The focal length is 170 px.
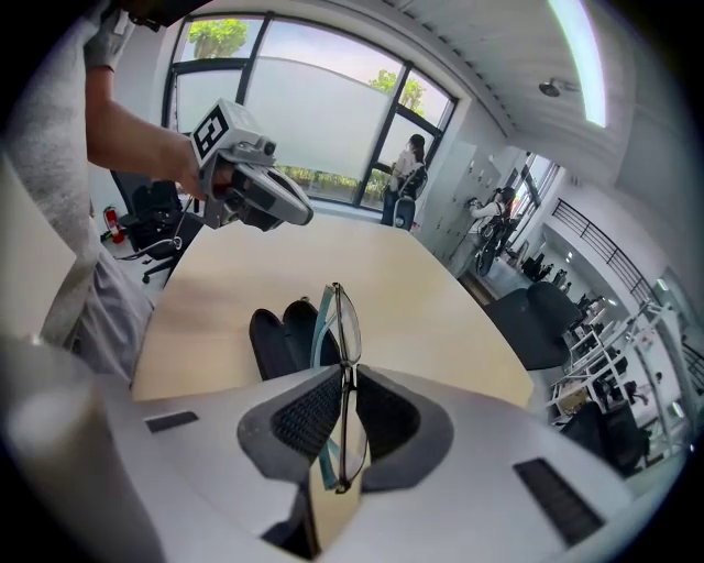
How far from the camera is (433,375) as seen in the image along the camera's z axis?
0.311 meters

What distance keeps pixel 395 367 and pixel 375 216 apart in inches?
95.78

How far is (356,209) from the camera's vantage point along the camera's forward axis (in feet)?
7.724

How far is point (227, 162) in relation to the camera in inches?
5.53

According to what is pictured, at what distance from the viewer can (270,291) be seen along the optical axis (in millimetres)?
350

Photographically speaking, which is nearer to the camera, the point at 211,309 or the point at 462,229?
the point at 211,309

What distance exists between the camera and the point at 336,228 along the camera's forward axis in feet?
2.271

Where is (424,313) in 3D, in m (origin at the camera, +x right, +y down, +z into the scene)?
(0.211, 0.081, 0.449)

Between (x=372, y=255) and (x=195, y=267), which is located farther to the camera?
(x=372, y=255)

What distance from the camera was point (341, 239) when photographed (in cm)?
63.0

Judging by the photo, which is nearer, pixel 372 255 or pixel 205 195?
pixel 205 195

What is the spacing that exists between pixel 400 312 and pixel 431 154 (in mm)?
2829

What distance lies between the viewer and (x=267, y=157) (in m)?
0.186

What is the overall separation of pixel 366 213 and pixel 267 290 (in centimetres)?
229.2

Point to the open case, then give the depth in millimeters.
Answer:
(275, 340), 254 millimeters

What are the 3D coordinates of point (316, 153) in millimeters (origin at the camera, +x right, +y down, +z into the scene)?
(-422, -1657, 1739)

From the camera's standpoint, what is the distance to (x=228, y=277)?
33.8 cm

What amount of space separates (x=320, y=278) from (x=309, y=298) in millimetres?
79

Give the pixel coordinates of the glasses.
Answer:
[343, 324]
